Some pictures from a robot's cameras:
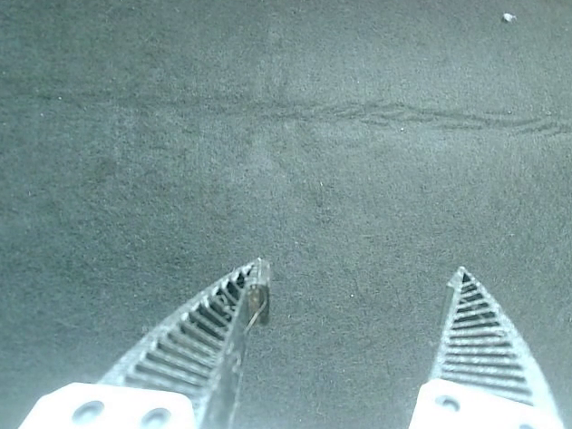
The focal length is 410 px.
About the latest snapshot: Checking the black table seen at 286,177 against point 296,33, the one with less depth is the black table seen at 286,177.
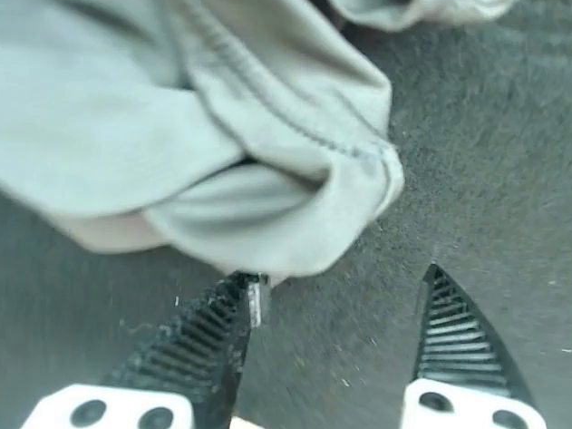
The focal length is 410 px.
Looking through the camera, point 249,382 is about 19cm away.
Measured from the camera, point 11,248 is 16cm away.
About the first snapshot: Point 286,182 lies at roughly 21cm from the camera.
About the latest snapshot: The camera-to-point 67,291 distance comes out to 17cm.
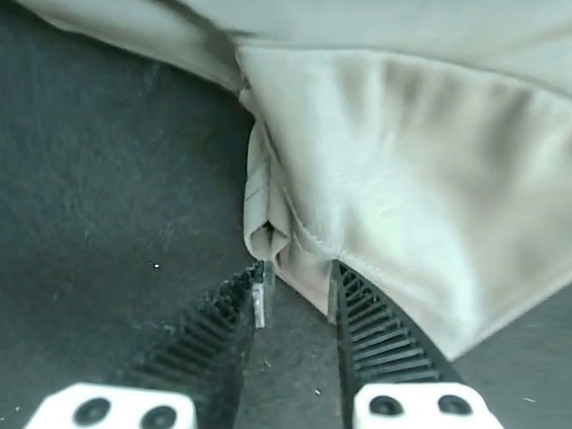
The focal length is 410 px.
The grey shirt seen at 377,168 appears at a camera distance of 13cm.
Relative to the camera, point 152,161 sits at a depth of 14cm.
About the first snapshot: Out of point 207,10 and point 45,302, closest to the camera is point 45,302.
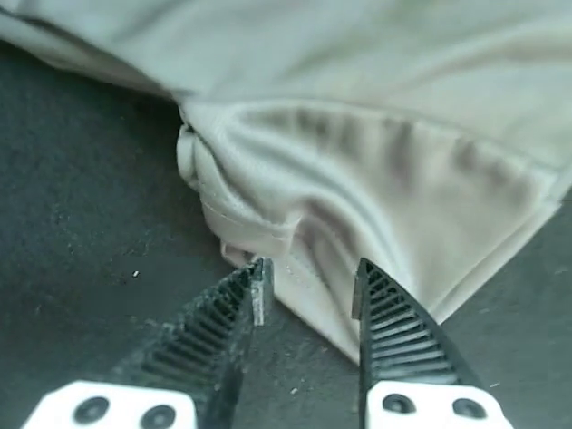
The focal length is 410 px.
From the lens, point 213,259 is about 16cm away.
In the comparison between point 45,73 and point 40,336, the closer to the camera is point 45,73.
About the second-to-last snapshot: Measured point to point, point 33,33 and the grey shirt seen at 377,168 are 11cm apart.
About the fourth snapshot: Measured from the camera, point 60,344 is 17cm away.
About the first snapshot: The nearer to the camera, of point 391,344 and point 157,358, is point 157,358.
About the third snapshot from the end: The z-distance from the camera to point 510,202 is 14cm.
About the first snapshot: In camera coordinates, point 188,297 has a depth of 18cm.
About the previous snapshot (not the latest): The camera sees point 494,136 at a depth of 13cm.
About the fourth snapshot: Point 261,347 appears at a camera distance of 17cm.
